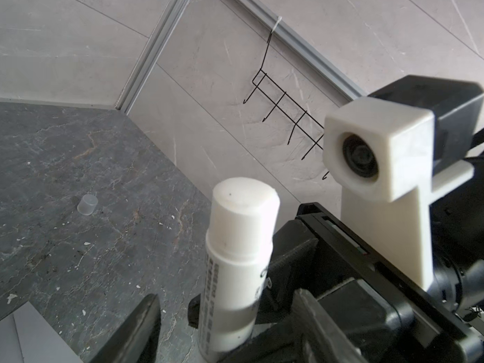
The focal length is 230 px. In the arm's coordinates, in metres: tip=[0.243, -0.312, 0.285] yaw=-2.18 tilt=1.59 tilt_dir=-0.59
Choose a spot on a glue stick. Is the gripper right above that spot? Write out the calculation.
Glue stick: pixel (239, 238)
Where the gripper would land: (225, 309)
Error right in the picture ≈ -0.019 m (as if seen from straight overhead; perspective puts the point's pixel right of the landing spot)
Error up in the picture ≈ -0.005 m (as if seen from straight overhead; perspective puts the point's pixel above the landing spot)
Picture right, in the arm's axes = (cos(yaw), sin(yaw)) = (cos(-2.18), sin(-2.18)) = (-0.572, -0.820)
Picture up, in the arm's axes = (-sin(yaw), cos(yaw)) = (0.820, -0.572)
Move = error right · picture right + error up · picture up = -0.019 · (-0.572, -0.820) + (-0.005) · (0.820, -0.572) = (0.007, 0.018) m
Target = tip + move = (0.243, -0.312) + (0.007, 0.018) = (0.250, -0.294) m
Distance to move = √(0.007² + 0.018²) = 0.019 m
Lined up (within 0.02 m)? 0.019 < 0.02, so yes
